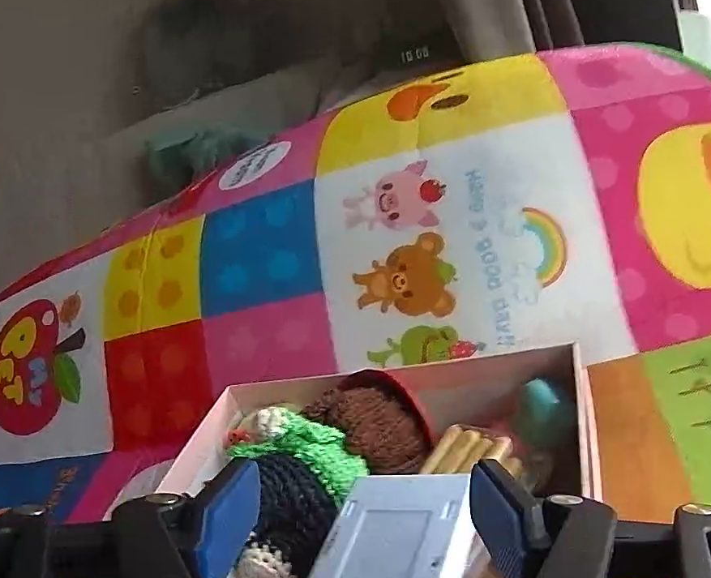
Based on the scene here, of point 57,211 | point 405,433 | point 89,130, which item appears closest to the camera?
point 405,433

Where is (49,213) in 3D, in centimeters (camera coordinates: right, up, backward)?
(-64.8, 16.8, -116.1)

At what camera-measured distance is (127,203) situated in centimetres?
111.0

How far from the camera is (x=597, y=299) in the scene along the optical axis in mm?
377

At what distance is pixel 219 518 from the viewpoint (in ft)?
0.330

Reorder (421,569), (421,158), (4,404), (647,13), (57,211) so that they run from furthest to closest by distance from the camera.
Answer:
(57,211) → (647,13) → (4,404) → (421,158) → (421,569)

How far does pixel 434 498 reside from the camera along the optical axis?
0.194 metres

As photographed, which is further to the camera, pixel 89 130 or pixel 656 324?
pixel 89 130

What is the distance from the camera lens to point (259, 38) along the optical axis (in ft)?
3.608

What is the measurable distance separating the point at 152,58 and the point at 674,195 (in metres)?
1.065

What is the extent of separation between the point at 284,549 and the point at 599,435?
0.184m

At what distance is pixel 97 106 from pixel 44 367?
3.227ft

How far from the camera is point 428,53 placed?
3.136ft

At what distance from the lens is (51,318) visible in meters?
0.504

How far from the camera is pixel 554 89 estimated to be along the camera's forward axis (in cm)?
42.4

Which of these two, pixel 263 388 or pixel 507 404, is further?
pixel 263 388

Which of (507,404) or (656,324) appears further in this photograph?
(656,324)

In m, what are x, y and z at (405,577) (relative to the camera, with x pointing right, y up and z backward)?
(0.015, -0.088, -0.170)

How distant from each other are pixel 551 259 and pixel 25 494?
44.1 cm

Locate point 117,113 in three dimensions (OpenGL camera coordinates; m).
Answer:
(-0.543, 0.407, -1.274)

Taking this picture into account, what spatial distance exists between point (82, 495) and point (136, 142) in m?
0.852

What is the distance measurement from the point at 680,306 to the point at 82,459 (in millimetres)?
463

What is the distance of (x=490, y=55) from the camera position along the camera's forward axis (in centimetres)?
71.9
